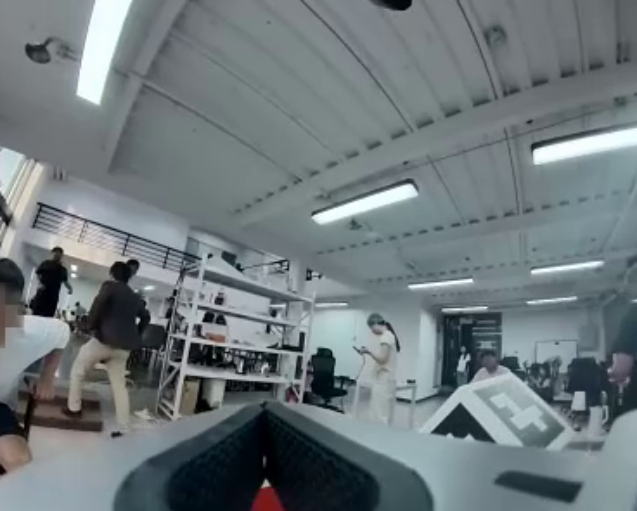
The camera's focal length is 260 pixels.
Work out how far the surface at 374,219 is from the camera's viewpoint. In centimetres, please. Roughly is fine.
370 cm
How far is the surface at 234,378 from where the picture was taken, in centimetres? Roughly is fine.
280 cm
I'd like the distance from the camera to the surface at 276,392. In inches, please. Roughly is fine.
152 in
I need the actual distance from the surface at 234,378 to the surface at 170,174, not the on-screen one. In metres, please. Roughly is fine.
2.63 m
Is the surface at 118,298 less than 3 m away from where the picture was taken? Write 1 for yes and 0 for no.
1
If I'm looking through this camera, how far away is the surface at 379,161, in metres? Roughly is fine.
2.31 m
